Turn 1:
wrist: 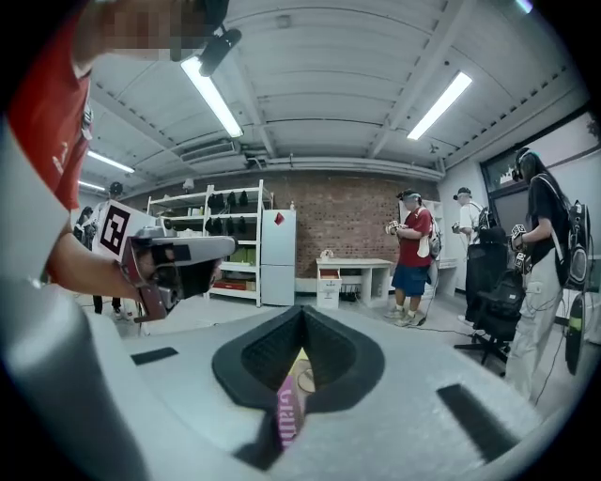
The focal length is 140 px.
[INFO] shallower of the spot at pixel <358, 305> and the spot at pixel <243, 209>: The spot at pixel <358, 305>.
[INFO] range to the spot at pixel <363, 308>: 1.95 m.
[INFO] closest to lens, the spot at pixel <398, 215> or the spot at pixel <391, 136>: The spot at pixel <391, 136>.
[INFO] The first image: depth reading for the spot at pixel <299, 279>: 2.59 m.
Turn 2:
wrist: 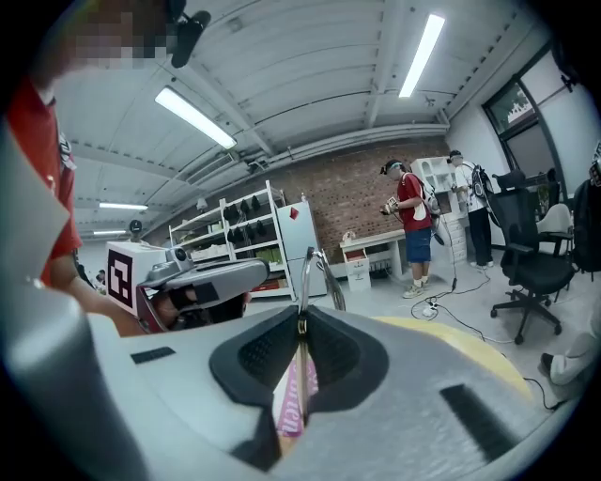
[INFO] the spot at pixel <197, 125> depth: 1.17 m.
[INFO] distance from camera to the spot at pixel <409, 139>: 2.19 m.
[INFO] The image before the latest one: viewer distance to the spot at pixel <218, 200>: 2.13 m.
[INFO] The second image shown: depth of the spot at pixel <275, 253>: 2.48 m.
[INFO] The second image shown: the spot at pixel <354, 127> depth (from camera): 2.34 m.
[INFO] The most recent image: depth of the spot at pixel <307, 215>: 2.12 m.
